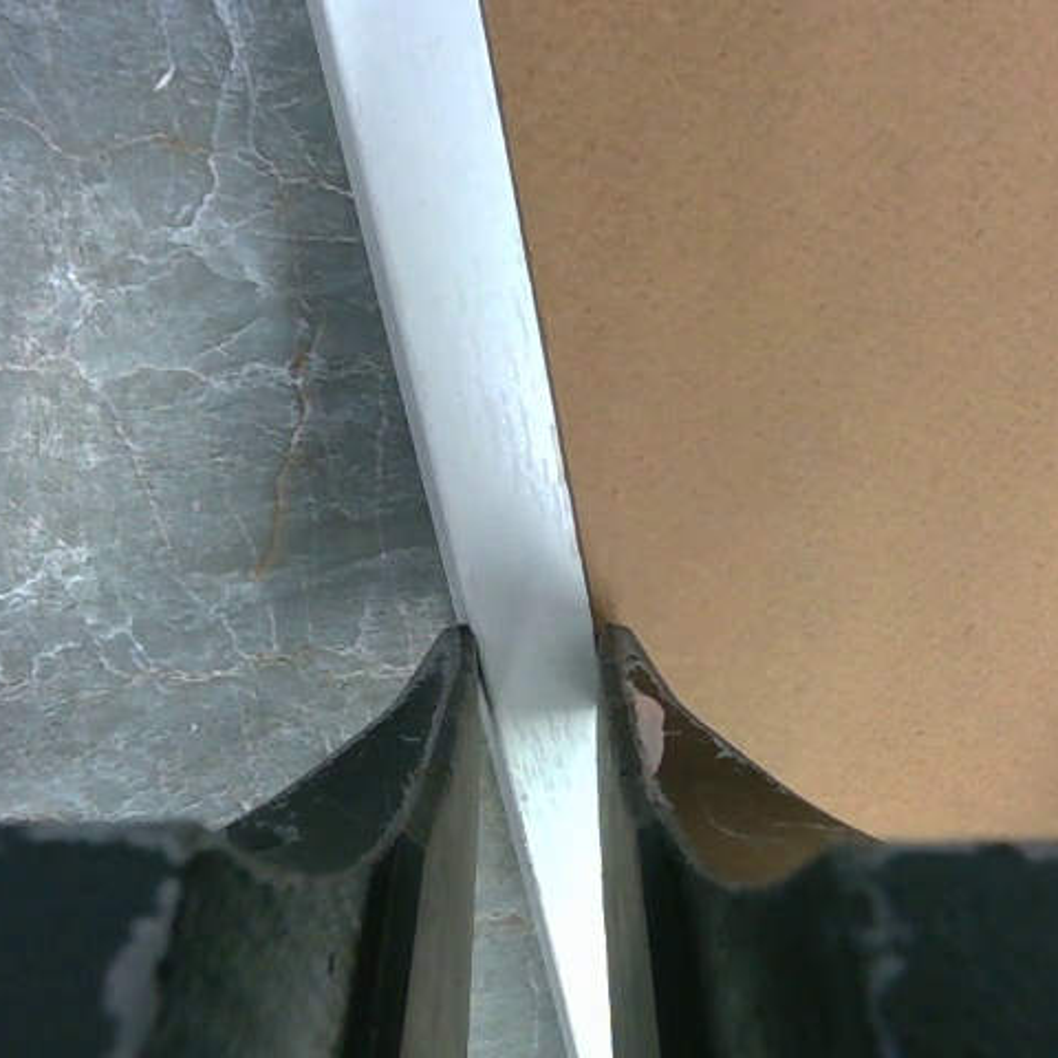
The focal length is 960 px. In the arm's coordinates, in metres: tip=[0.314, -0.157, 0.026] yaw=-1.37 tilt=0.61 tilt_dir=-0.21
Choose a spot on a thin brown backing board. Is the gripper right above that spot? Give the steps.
Thin brown backing board: pixel (1001, 270)
Where the gripper would land: (531, 636)
Offset right in the image: about 0.075 m
Offset up in the image: about 0.056 m
Image right, in the arm's axes = (cos(yaw), sin(yaw)) = (cos(-1.37), sin(-1.37)) = (0.199, -0.980)
Image up, in the arm's axes = (-sin(yaw), cos(yaw)) = (0.980, 0.199)
Move = offset right * image right + offset up * image up = 0.075 * (0.199, -0.980) + 0.056 * (0.980, 0.199) = (0.070, -0.062) m
Target = tip + move = (0.314, -0.157) + (0.070, -0.062) = (0.384, -0.219) m
Distance to move = sqrt(0.070^2 + (-0.062)^2) = 0.094 m
Lined up (within 0.02 m)? 0.094 >= 0.02, so no
